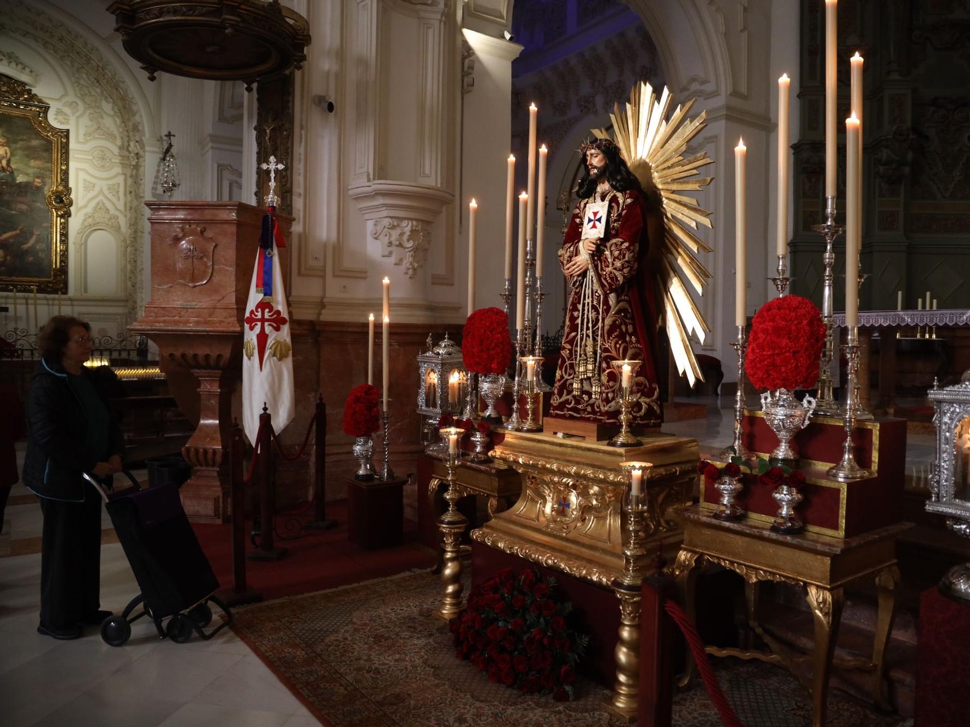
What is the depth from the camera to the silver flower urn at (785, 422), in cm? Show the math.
Opposite edges: (784, 388), (784, 464)
Actual span across the view ≈ 27.2 cm
Span in pixels = 464 - 388 = 76 px
Focal length ≈ 760 px
Depth = focal length · actual span / span in pixels = 760 · 27.2 / 76 = 272.0 cm
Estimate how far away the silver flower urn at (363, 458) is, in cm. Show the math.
Opposite edges: (363, 436), (364, 481)
Actual span across the view ≈ 31.8 cm
Span in pixels = √((364 - 363)² + (481 - 436)²) = 45 px
Depth = focal length · actual span / span in pixels = 760 · 31.8 / 45 = 537.1 cm
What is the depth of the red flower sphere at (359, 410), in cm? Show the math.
Opposite edges: (361, 384), (361, 437)
Actual span across the view ≈ 36.6 cm
Span in pixels = 437 - 384 = 53 px
Depth = focal length · actual span / span in pixels = 760 · 36.6 / 53 = 524.8 cm
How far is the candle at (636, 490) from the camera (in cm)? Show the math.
Opposite edges: (636, 467), (636, 509)
Actual span across the view ≈ 15.5 cm
Span in pixels = 509 - 467 = 42 px
Depth = focal length · actual span / span in pixels = 760 · 15.5 / 42 = 280.5 cm
